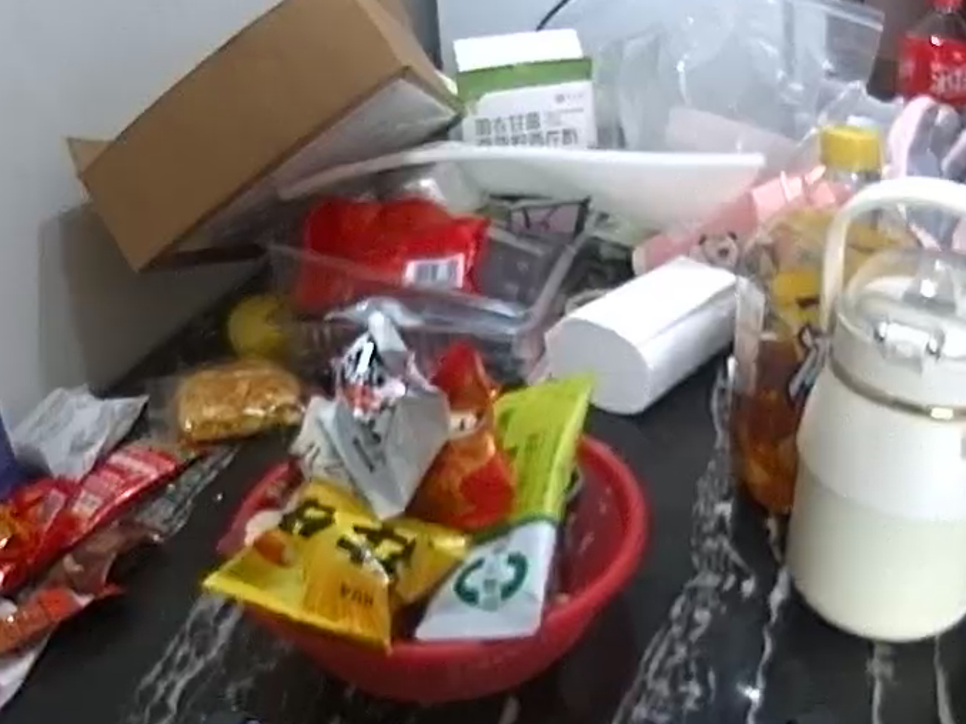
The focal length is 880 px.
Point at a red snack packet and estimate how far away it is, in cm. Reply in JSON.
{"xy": [414, 242], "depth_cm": 61.7}
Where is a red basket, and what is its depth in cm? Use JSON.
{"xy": [597, 519], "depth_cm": 39.9}
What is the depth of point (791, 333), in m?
0.397
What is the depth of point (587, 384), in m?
0.363
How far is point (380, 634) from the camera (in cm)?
28.9
